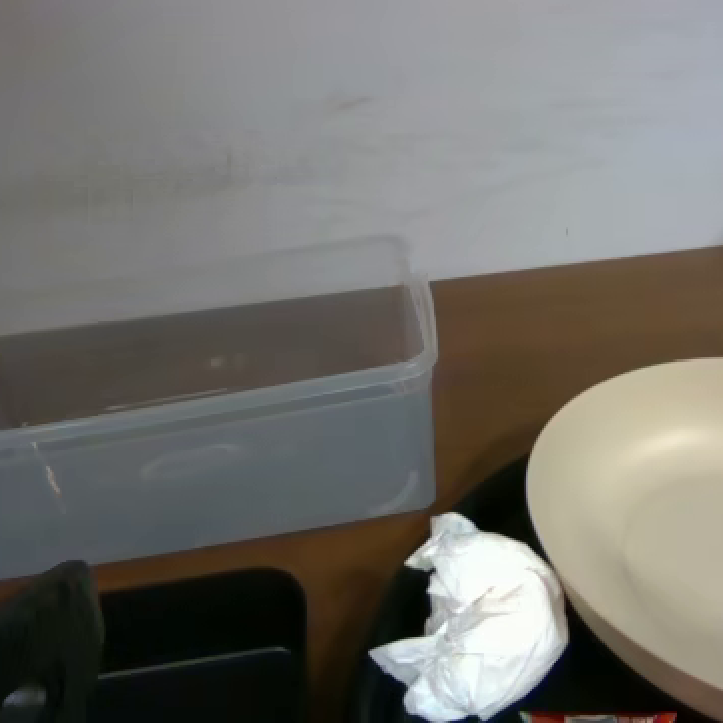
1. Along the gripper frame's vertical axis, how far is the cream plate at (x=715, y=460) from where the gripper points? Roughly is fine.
down: 13 centimetres
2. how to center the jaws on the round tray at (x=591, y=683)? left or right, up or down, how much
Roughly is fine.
right: 7 centimetres and down: 15 centimetres
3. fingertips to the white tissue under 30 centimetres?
yes
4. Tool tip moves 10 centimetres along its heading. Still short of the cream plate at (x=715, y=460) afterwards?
yes
